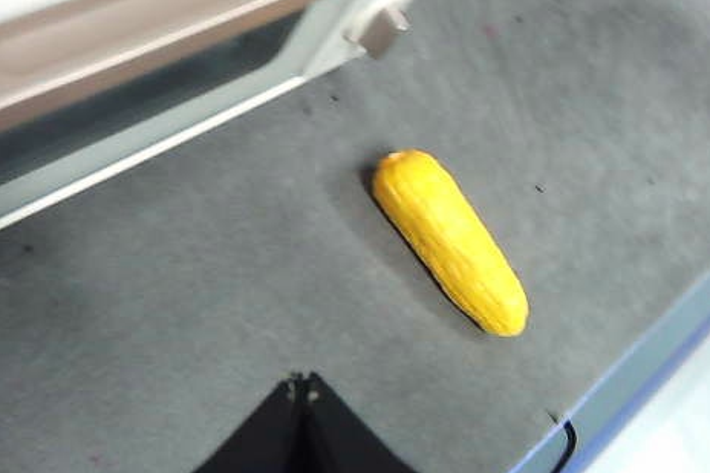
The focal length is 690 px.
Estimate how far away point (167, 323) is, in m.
0.368
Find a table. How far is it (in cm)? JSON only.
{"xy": [184, 300], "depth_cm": 37.6}
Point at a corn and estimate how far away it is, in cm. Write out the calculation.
Location: (449, 242)
Opposite edges: (389, 154), (518, 335)
Apparent size = sqrt((518 - 389)^2 + (335 - 154)^2) = 222 px
Physical size: about 13.7 cm
Distance = focal length * physical size / apparent size = 690 * 13.7 / 222 = 42.6 cm
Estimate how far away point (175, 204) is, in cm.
39.3
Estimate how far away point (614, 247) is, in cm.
50.6
